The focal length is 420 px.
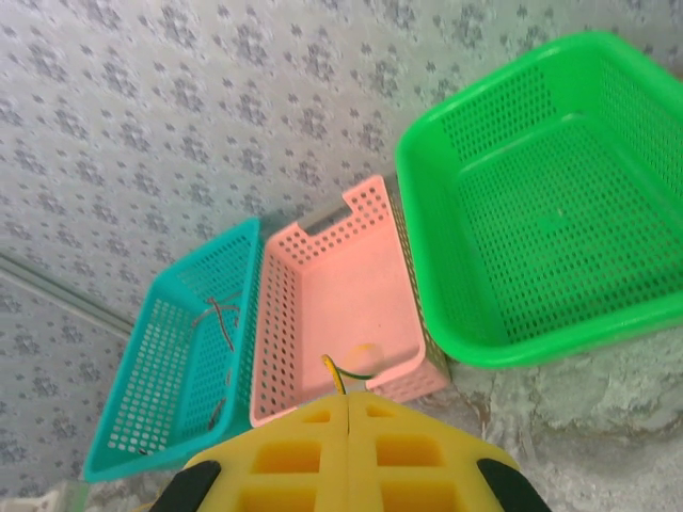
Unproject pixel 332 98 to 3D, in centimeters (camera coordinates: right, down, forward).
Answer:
(-1.4, -21.3, 56.1)

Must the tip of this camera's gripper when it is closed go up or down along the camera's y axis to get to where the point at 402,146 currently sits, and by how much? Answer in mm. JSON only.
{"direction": "up", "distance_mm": 179}

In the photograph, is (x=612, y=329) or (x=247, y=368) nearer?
(x=612, y=329)

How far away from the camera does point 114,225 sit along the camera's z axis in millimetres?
739

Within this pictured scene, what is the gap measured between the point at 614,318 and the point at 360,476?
0.287 m

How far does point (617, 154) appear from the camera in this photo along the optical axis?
0.457 meters

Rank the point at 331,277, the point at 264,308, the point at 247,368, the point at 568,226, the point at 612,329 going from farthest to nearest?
the point at 331,277, the point at 264,308, the point at 247,368, the point at 568,226, the point at 612,329

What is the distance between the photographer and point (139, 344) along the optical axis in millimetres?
658

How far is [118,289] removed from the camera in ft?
2.876

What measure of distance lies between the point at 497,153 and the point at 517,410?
34.4 cm

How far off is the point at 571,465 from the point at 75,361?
0.898 metres

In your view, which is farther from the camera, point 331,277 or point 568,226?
point 331,277

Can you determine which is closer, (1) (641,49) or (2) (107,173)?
(1) (641,49)

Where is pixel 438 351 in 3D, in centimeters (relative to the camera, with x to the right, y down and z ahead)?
(9.5, 9.5, 41.7)

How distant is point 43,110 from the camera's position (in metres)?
0.578

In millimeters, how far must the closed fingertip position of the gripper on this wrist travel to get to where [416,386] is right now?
339

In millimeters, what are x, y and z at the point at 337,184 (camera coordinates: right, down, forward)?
(-8, -116, 667)

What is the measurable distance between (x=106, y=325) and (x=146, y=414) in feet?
1.315

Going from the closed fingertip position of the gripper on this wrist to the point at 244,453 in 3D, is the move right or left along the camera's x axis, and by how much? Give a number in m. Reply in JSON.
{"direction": "left", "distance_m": 0.017}

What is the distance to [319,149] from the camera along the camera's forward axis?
0.620 meters

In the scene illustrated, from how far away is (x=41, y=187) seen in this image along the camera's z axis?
67.8 cm

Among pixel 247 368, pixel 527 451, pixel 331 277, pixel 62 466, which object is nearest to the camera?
pixel 527 451

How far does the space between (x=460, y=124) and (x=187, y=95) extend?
36.9 centimetres

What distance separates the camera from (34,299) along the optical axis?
825 millimetres

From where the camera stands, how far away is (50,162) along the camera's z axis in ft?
2.107

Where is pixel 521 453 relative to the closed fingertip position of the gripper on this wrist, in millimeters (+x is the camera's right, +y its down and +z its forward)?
(151, 133, 258)
